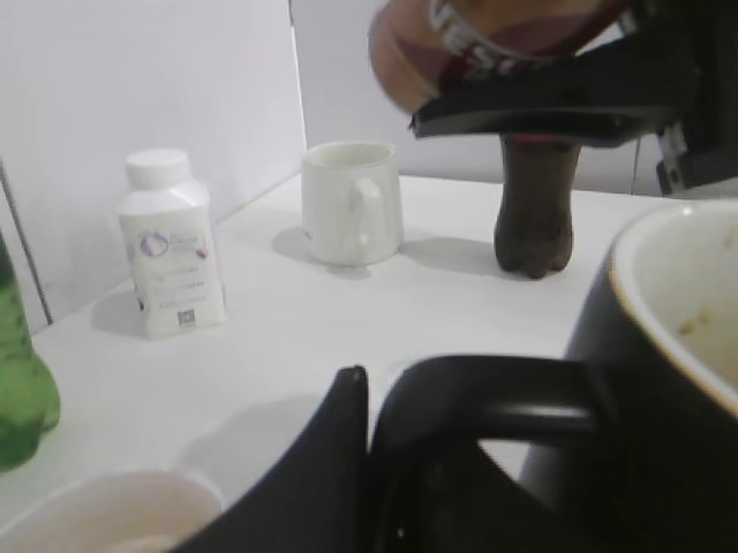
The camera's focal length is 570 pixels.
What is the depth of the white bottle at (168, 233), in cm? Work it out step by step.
Physical size ≈ 12.5 cm
Edges: (154, 149), (184, 328)
Apparent size = sqrt((184 - 154)^2 + (328 - 149)^2) = 181 px
Distance from the camera = focal length * physical size / apparent size = 570 * 12.5 / 181 = 39.4 cm
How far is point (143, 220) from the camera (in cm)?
36.6
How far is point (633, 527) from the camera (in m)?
0.073
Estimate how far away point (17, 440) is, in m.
0.291
